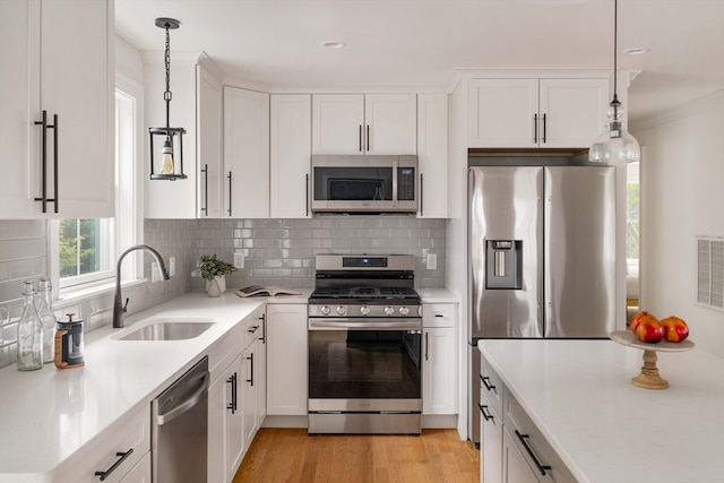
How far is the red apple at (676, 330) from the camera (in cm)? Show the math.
Edge pixels: (663, 329), (689, 329)
Real span ≈ 8.1 cm
Span in pixels = 689 - 663 = 26 px
Focal length ≈ 550 px
Depth = focal length · real span / span in pixels = 550 · 8.1 / 26 = 171.3 cm
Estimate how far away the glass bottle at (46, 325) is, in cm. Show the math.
Edge pixels: (41, 278), (52, 362)
Real span ≈ 30.5 cm
Span in pixels = √((52 - 41)² + (362 - 278)²) = 85 px
Depth = focal length · real span / span in pixels = 550 · 30.5 / 85 = 197.4 cm
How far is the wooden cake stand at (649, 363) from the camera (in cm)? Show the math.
Edge pixels: (609, 334), (694, 347)
Real span ≈ 27.3 cm
Span in pixels = √((694 - 609)² + (347 - 334)²) = 86 px
Depth = focal length · real span / span in pixels = 550 · 27.3 / 86 = 174.6 cm
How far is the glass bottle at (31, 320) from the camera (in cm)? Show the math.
Edge pixels: (30, 281), (30, 370)
Real span ≈ 30.7 cm
Span in pixels = 370 - 281 = 89 px
Depth = focal length · real span / span in pixels = 550 · 30.7 / 89 = 189.7 cm
